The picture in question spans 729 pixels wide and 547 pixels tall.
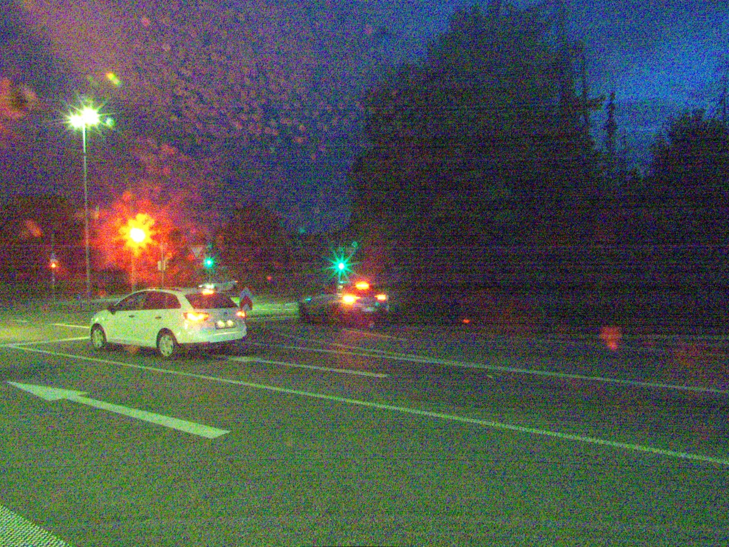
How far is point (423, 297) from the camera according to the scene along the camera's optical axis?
2370 centimetres

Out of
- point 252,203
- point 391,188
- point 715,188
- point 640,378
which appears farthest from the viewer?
point 252,203

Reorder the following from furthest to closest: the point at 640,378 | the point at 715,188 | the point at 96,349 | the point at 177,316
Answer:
the point at 715,188 → the point at 96,349 → the point at 177,316 → the point at 640,378

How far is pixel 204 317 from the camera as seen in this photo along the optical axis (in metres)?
8.82

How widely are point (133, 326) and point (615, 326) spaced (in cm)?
1449

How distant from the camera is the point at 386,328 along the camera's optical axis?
15734 mm

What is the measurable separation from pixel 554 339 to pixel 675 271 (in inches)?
263

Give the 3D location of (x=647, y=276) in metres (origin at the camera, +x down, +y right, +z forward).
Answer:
(0.09, 9.60, 15.40)

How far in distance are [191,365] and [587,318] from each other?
13.6m

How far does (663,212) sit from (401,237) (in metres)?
14.4

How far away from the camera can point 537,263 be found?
1788 cm

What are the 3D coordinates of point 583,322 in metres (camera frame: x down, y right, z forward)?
(1.66, 7.63, 15.71)

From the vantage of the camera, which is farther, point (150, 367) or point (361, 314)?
point (361, 314)

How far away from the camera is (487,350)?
10.6 m

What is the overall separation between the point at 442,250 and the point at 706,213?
35.1 ft

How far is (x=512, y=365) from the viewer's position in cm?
864

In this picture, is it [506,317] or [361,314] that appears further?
[506,317]

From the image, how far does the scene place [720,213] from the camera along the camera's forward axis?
1559 cm

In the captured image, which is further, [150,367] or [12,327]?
[12,327]

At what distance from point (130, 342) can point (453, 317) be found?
13598 mm

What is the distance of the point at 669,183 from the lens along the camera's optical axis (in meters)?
19.8

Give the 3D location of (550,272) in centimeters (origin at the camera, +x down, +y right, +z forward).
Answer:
(-2, 774, 1875)

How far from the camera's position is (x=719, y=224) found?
49.0 ft
